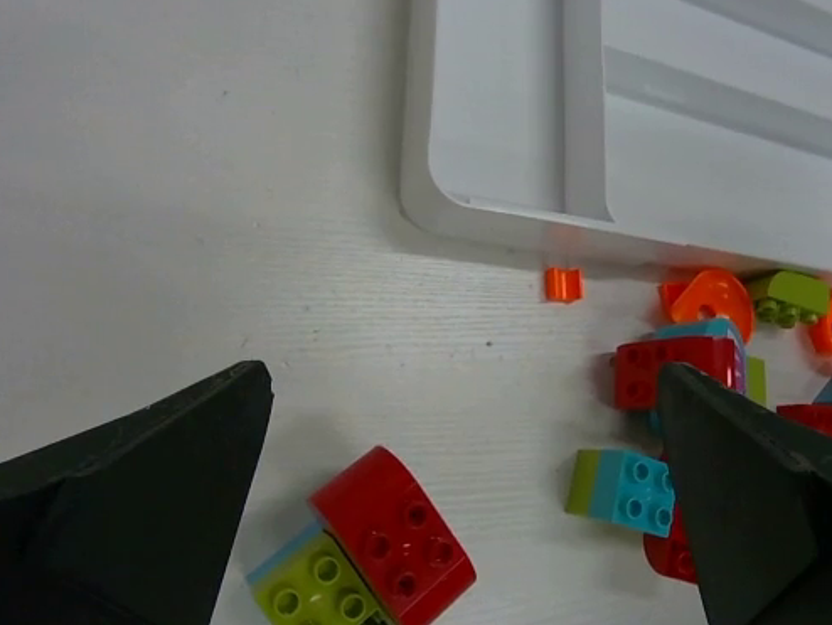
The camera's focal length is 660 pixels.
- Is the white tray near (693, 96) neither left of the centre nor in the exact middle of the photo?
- yes
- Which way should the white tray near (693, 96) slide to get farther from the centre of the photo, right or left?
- right
